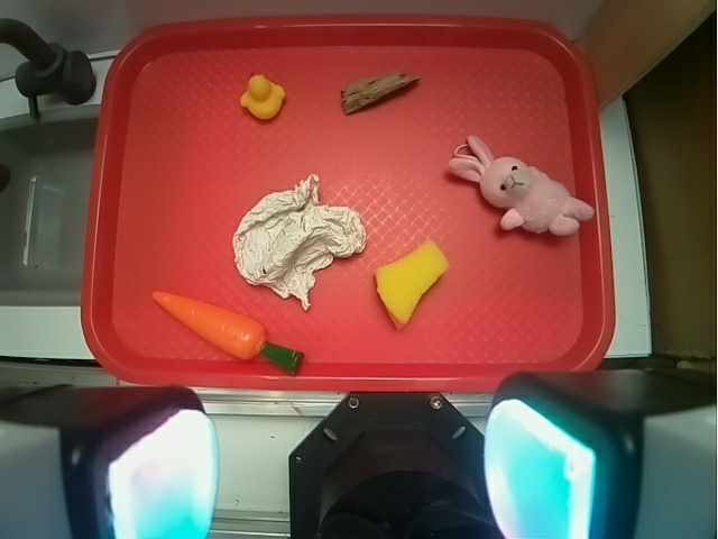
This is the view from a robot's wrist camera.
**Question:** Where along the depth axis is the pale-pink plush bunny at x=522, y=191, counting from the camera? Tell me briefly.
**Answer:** 26.4 cm or so.

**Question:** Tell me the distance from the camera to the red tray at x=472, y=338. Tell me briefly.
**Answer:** Around 29.4 cm.

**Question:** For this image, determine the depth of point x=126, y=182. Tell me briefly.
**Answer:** 31.8 cm.

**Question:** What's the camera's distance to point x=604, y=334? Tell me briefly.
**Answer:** I'd estimate 27.5 cm.

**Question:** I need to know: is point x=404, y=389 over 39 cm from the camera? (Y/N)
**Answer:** N

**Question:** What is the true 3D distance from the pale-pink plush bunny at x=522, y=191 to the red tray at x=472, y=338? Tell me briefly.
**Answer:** About 11.8 cm, straight-line.

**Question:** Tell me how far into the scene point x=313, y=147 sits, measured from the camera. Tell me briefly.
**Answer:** Point x=313, y=147 sits about 31.4 cm away.

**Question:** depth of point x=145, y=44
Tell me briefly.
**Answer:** Approximately 31.9 cm.

